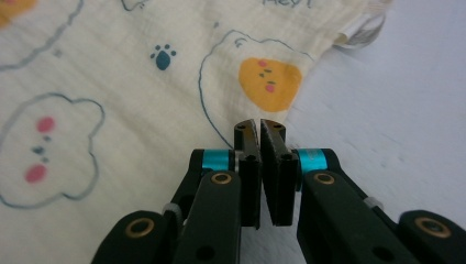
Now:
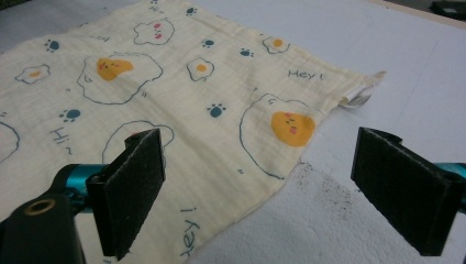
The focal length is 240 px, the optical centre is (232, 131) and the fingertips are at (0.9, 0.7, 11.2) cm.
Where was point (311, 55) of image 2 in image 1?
out of view
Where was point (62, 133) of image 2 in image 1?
out of view
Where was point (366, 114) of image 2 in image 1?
[373, 59]
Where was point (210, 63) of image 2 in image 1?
out of view
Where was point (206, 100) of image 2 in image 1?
[146, 41]
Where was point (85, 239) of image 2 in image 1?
out of view
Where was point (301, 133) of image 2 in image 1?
[282, 91]
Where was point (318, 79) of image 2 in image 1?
[304, 7]
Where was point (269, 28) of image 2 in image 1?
out of view
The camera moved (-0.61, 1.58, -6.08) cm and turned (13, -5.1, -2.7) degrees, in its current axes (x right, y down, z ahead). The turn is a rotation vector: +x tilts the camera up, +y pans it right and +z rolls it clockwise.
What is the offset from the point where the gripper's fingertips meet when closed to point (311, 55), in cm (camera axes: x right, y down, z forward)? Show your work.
Same point in image 1: out of view, so can't triangulate
Depth ≈ 25.0 cm
Right of the camera = (x - centre x) · depth / focal length = (311 - 232) · 25.0 / 240 = 8.2 cm
Down from the camera = (y - centre y) · depth / focal length = (55 - 131) · 25.0 / 240 = -7.9 cm
From the fingertips = (right, down, depth) - fingertips = (8.2, -7.9, 25.0) - (0.9, 0.7, 11.2) = (7.3, -8.6, 13.8) cm
Between the fingers? no
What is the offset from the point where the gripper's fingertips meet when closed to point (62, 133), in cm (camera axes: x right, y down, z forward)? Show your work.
Same point in image 1: out of view, so can't triangulate
Depth ≈ 18.6 cm
Right of the camera ≈ -13.4 cm
Down from the camera ≈ 0.2 cm
From the fingertips = (right, down, depth) - fingertips = (-13.4, 0.2, 18.6) - (0.9, 0.7, 11.2) = (-14.3, -0.5, 7.4) cm
Between the fingers? no
